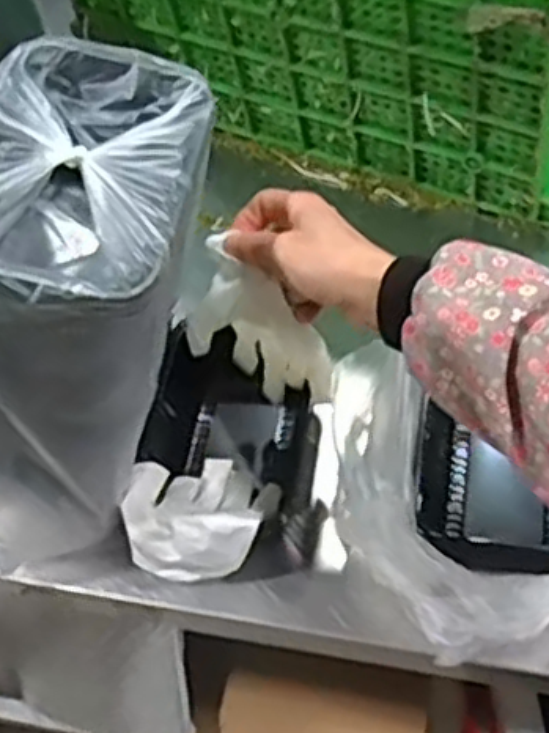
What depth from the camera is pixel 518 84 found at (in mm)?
746

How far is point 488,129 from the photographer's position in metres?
0.81

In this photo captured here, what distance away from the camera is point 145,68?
568mm

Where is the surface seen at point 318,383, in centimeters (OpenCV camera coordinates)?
(3.2, 1.1, 67.4)

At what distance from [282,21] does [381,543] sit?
0.48 metres

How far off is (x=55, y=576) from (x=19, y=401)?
0.22m

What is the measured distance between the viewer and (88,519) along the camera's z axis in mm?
655

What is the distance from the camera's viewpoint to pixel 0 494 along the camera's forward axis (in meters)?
0.63

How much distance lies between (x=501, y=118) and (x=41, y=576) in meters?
0.52

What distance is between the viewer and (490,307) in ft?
1.53

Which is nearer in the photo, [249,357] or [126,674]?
[249,357]

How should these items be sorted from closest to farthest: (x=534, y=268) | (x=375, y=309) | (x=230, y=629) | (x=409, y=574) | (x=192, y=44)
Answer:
1. (x=534, y=268)
2. (x=375, y=309)
3. (x=409, y=574)
4. (x=230, y=629)
5. (x=192, y=44)

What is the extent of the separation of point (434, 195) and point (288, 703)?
1.705 feet

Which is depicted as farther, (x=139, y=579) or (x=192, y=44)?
(x=192, y=44)

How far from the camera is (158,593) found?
0.70 meters

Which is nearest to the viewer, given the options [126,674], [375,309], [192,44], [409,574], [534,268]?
[534,268]

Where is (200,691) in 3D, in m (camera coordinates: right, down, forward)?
(-0.069, 0.311, 0.953)

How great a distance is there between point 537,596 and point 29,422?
33.1cm

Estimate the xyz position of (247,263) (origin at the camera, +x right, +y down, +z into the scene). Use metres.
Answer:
(-0.017, -0.066, 0.596)

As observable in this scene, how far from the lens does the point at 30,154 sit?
515 millimetres

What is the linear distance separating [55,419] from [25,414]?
0.65 inches

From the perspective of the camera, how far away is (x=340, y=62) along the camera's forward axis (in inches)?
32.86

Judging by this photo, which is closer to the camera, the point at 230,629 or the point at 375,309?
the point at 375,309
